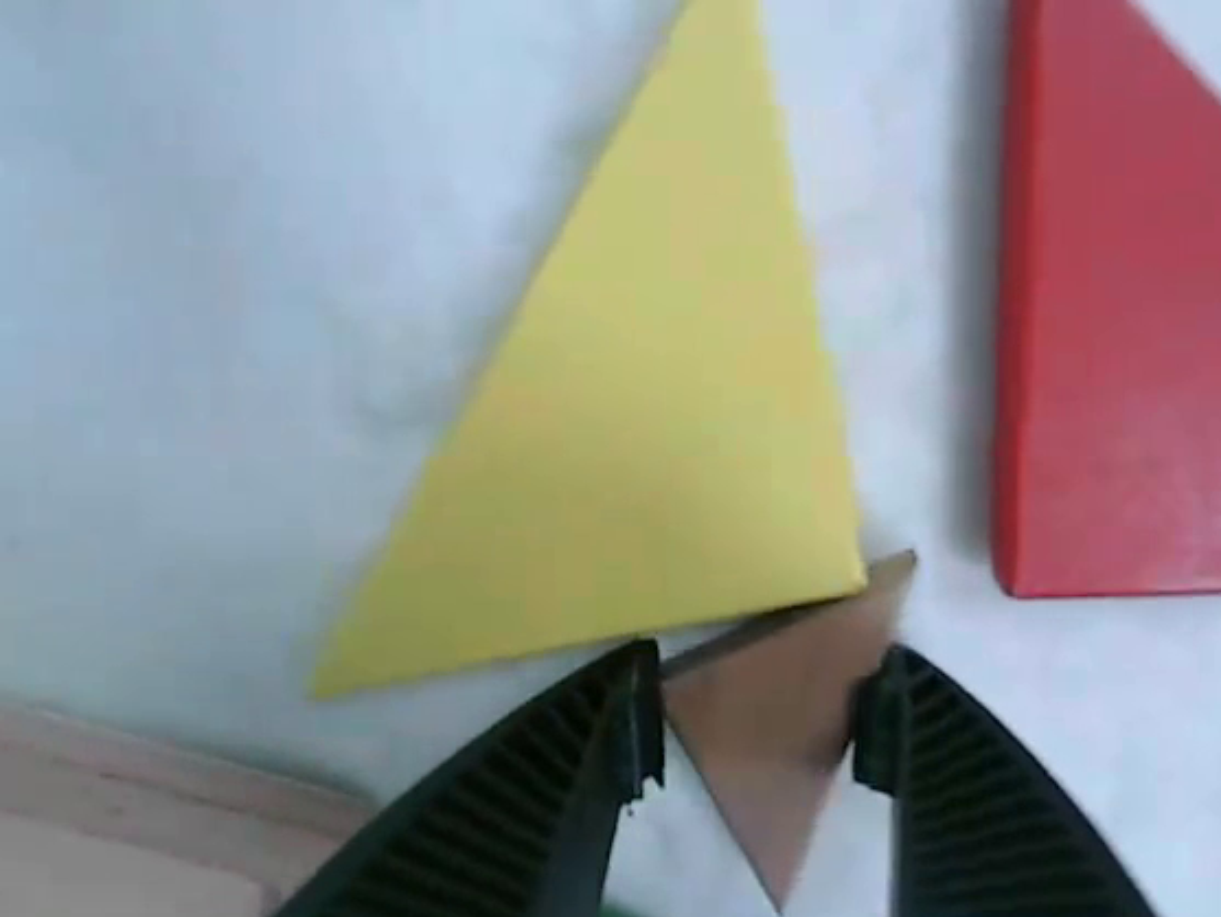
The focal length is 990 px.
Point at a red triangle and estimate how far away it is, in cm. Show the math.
Position in the image: (1171, 352)
Edges: (1197, 77), (1197, 593)
Size in the image = 593 - 77 = 516 px
Physical size: about 5.3 cm
Distance from the camera = focal length * physical size / size in the image = 990 * 5.3 / 516 = 10.2 cm
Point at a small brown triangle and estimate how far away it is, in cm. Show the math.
Position in the image: (772, 736)
Edges: (672, 659), (846, 731)
Size in the image = sqrt((846 - 672)^2 + (731 - 659)^2) = 188 px
Physical size: about 2.3 cm
Distance from the camera = focal length * physical size / size in the image = 990 * 2.3 / 188 = 12.1 cm
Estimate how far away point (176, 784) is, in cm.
13.3
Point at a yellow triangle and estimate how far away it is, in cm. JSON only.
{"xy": [647, 417], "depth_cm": 11.4}
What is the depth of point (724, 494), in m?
0.116
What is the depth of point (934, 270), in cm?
10.9
